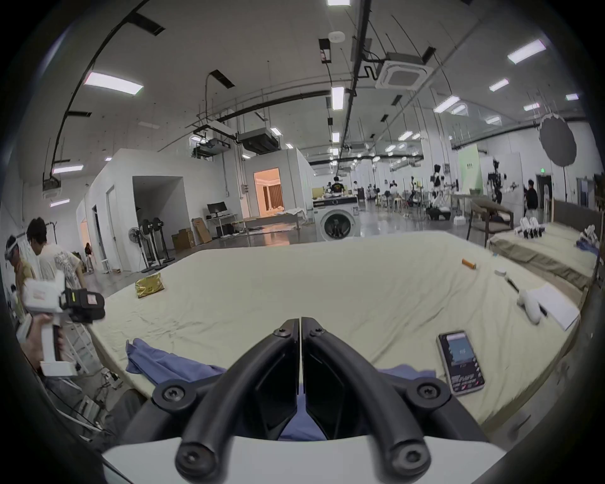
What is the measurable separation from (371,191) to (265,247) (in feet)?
26.215

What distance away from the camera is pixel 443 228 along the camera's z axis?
323.0 cm

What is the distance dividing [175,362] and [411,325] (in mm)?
543

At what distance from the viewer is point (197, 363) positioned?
284mm

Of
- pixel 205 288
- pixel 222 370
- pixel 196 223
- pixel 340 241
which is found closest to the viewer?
pixel 222 370

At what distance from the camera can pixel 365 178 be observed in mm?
7904

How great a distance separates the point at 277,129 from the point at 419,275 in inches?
387.08

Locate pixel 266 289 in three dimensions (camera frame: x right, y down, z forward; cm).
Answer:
(-13.5, 17.7, 64.6)

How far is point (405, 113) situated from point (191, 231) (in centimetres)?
1004.2

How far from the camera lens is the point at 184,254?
4254 mm

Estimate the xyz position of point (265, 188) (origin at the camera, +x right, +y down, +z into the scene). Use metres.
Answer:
(-1.638, -2.367, 7.490)

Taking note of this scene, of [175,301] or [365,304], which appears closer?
[365,304]

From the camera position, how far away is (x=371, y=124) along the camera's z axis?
753.4 cm

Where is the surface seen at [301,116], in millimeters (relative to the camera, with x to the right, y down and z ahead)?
(-64, -6487, 7735)

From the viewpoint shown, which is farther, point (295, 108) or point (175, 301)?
point (295, 108)

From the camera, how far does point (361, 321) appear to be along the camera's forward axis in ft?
1.314

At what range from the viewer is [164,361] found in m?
0.265

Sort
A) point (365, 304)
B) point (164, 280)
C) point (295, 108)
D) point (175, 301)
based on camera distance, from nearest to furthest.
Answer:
1. point (365, 304)
2. point (175, 301)
3. point (164, 280)
4. point (295, 108)

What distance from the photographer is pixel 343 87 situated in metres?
3.026

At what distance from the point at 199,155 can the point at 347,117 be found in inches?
224.45

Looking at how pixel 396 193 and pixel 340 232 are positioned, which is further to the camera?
pixel 396 193

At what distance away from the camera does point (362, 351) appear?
1.020 ft

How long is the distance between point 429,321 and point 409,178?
9.002m
